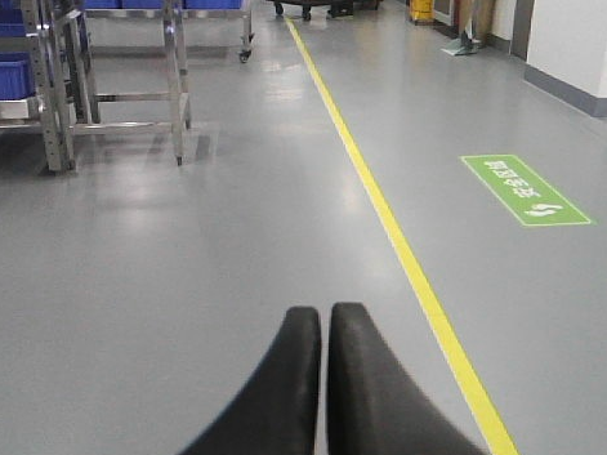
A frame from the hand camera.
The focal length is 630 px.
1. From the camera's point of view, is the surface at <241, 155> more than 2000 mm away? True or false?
True
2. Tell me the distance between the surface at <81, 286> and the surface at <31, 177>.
102.0 cm
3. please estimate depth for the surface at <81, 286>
195.2 cm
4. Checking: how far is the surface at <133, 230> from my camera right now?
229.3 cm
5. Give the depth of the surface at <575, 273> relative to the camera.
199.1 cm
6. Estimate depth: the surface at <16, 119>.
254.1 cm
